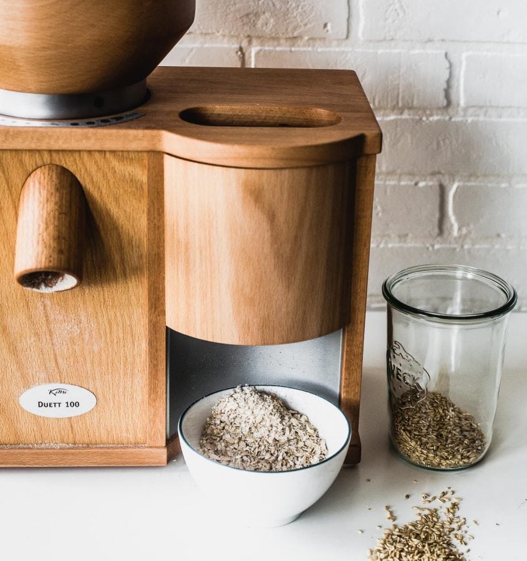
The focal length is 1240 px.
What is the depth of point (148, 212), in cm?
89.3
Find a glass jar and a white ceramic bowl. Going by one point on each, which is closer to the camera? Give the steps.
Glass jar: pixel (444, 360), depth ≈ 99.1 cm
White ceramic bowl: pixel (266, 485), depth ≈ 87.9 cm
Comparison: 87.9 < 99.1
Closer: white ceramic bowl
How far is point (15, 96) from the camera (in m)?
0.883
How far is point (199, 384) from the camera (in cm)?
98.7
